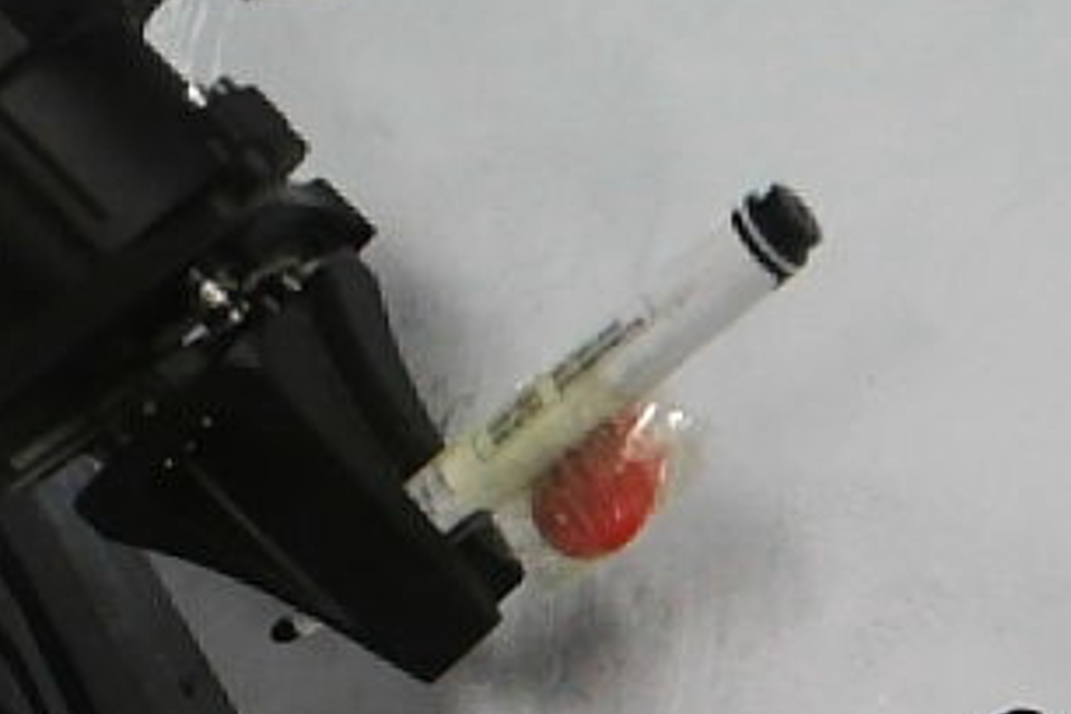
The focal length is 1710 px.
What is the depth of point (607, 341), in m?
0.304
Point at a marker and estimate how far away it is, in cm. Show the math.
Location: (771, 232)
Endpoints: (430, 515), (806, 207)
Size in pixels = √((806 − 430)² + (515 − 207)²) = 486 px
Actual size ≈ 8.8 cm
Distance = focal length × actual size / size in pixels = 1710 × 8.8 / 486 = 31.0 cm
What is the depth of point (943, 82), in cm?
37.6
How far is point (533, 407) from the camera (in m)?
0.306
